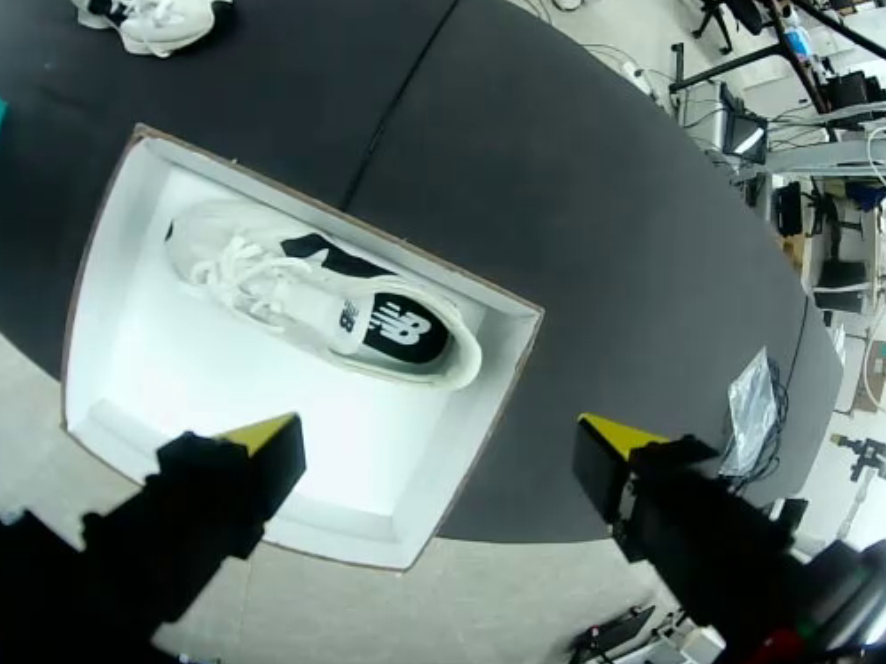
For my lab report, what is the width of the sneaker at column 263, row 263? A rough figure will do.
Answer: Around 83 millimeters
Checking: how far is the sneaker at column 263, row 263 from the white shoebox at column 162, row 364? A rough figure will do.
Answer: Around 190 millimeters
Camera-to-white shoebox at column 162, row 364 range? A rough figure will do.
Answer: Around 308 millimeters
